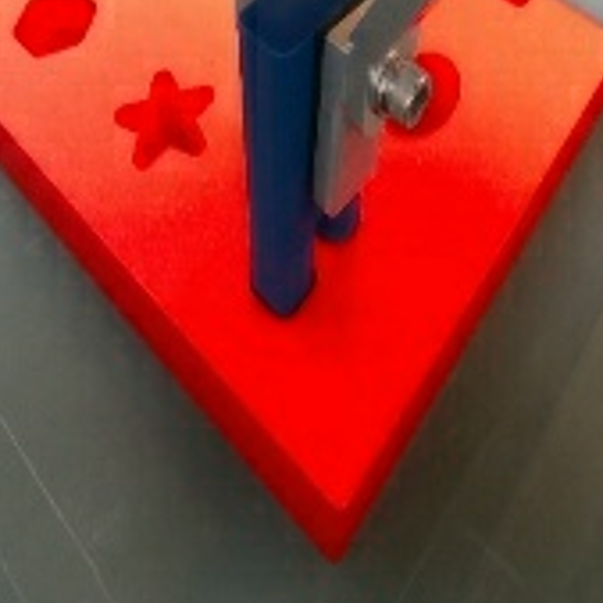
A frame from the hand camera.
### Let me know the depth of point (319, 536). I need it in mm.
Around 178mm.

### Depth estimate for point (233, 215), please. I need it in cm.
18.4cm or so.

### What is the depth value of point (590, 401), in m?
0.210m.

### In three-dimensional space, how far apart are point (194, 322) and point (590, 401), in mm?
146mm

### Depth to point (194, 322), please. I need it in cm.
About 16.8cm from the camera.

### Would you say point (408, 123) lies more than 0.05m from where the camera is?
Yes

